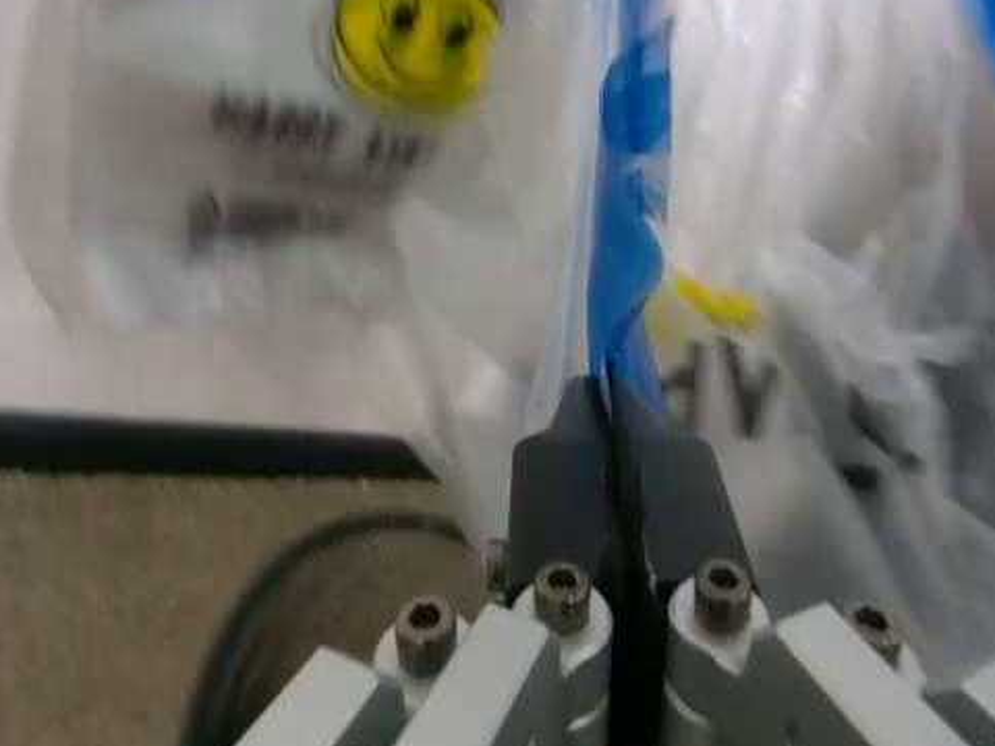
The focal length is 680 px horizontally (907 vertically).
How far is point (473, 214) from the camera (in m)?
0.49
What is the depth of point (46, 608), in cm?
49.0
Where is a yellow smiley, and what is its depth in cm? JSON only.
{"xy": [409, 38], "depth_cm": 39.5}
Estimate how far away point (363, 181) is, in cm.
43.8
